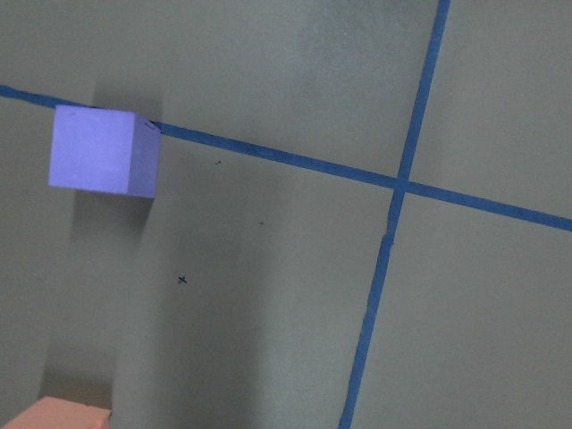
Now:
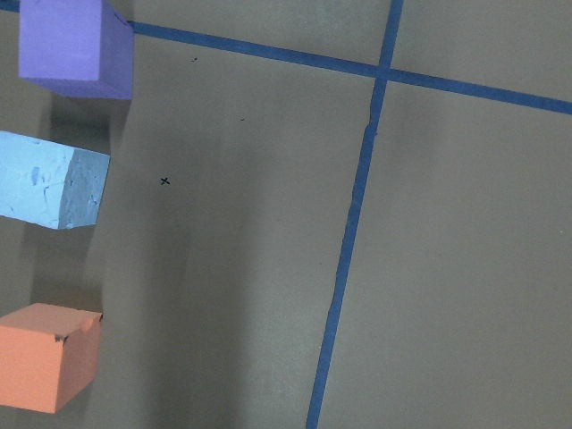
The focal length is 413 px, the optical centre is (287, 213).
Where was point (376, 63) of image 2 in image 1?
[395, 175]
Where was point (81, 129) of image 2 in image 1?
[103, 223]
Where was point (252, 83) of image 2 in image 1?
[273, 188]
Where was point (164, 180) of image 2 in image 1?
[182, 279]
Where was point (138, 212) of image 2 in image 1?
[154, 308]
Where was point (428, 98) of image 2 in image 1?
[444, 211]
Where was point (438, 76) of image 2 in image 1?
[454, 190]
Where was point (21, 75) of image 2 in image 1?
[50, 183]
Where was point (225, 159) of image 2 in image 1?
[243, 260]
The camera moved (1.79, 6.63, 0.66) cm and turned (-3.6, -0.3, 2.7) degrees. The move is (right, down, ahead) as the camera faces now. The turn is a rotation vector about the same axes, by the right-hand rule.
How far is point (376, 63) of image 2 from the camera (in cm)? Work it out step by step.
Same point in image 1: (395, 175)
Lens distortion: small
Without the rotation = (395, 175) rotated by (3.6, 0.3, -2.7) degrees = (396, 143)
Disparity in y = 143 - 63 = 80 px
Pixels from centre = 143 - 213 = -70 px
Depth = (focal length * move down - pixels from centre * move ahead) / disparity = (413 * 6.63 - (-70) * 0.66) / 80 = (2738.19 - (-46.2)) / 80 = 2784.39 / 80 = 34.8 cm
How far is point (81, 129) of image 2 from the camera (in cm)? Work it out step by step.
Same point in image 1: (103, 223)
Lens distortion: small
Without the rotation = (103, 223) rotated by (3.6, 0.3, -2.7) degrees = (106, 206)
Disparity in y = 206 - 129 = 77 px
Pixels from centre = 206 - 213 = -7 px
Depth = (focal length * move down - pixels from centre * move ahead) / disparity = (413 * 6.63 - (-7) * 0.66) / 77 = (2738.19 - (-4.62)) / 77 = 2742.81 / 77 = 35.6 cm
